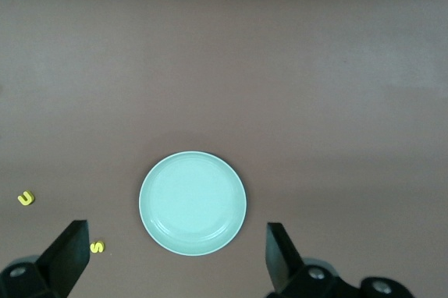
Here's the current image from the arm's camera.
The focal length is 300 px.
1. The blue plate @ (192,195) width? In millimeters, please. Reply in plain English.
In reality, the blue plate @ (192,195) is 198mm wide.
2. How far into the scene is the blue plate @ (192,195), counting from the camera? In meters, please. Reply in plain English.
The camera sees the blue plate @ (192,195) at a depth of 0.574m.
